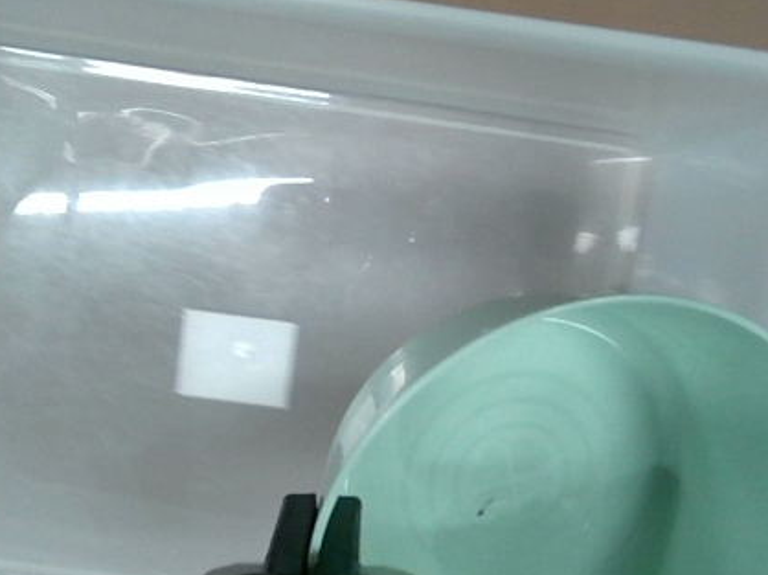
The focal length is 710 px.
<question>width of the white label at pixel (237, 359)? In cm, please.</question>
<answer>It's about 4.8cm across.</answer>
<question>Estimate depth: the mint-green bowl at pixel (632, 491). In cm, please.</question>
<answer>Roughly 19.2cm from the viewpoint.</answer>
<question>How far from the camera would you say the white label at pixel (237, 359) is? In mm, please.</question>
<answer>It's roughly 292mm from the lens.</answer>
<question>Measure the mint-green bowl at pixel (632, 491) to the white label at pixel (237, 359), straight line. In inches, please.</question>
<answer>approx 6.4in</answer>
